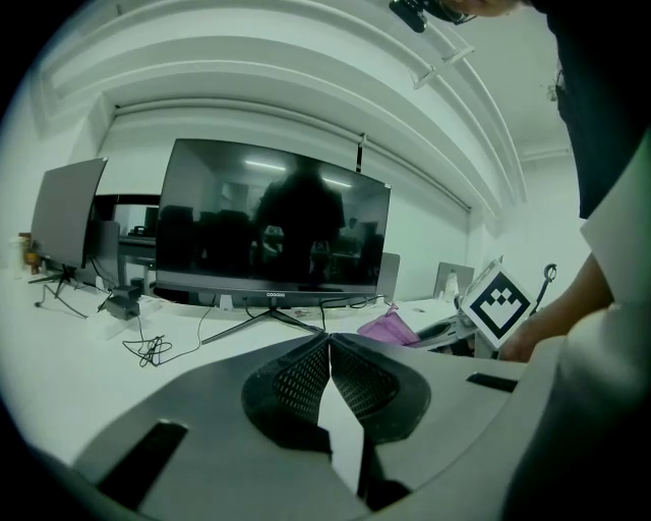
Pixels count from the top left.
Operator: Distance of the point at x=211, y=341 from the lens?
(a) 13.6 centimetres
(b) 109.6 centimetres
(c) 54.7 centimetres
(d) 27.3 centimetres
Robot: d
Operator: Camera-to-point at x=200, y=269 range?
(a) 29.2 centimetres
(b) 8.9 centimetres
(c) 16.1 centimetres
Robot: a
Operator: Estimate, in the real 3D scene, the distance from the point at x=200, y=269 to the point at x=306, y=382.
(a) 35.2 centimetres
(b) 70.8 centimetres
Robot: a
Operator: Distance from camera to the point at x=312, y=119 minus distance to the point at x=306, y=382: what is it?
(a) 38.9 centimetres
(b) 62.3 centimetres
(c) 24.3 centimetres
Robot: b
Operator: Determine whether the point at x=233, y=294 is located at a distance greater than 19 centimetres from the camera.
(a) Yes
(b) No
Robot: a
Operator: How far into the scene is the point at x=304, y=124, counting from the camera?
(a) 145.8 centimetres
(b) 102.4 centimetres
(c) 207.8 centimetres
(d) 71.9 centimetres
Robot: d
